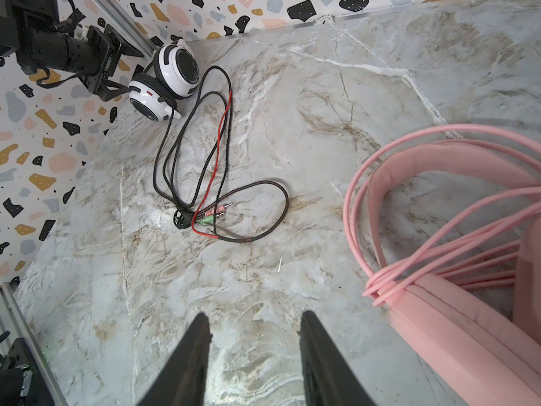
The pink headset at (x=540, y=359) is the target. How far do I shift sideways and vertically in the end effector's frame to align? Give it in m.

It's 0.147 m right and 0.044 m down in the gripper's frame.

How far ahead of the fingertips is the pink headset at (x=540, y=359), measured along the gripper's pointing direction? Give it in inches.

About 0.5 in, forward only.

